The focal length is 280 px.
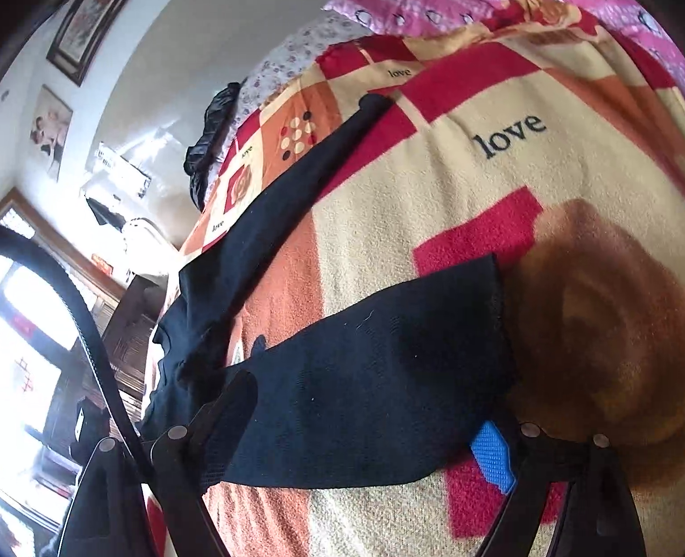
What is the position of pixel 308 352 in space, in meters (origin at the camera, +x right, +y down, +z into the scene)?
(-0.022, 0.048, 0.174)

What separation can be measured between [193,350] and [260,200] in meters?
0.20

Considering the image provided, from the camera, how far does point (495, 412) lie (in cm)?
7.3

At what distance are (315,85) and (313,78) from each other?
35mm

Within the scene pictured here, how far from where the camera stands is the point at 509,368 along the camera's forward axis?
0.280 feet

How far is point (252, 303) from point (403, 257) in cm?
18.0

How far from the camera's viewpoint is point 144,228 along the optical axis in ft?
4.47

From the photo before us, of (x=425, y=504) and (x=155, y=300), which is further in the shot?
(x=155, y=300)

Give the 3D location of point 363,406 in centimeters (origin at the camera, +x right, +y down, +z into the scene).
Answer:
(1.0, 6.0, 12.1)

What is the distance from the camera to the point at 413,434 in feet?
0.31

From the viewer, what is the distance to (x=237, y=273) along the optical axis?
0.30 meters

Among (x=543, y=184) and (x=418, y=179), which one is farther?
(x=418, y=179)

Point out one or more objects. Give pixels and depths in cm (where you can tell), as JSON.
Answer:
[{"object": "pants", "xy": [369, 355], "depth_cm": 13.1}, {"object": "black cable", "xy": [78, 305]}]

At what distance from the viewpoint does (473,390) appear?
8.7 centimetres

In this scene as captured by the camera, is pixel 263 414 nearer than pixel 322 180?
Yes

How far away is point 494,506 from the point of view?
0.06m

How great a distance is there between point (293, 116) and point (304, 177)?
1.729ft

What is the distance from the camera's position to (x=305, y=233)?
25.7cm
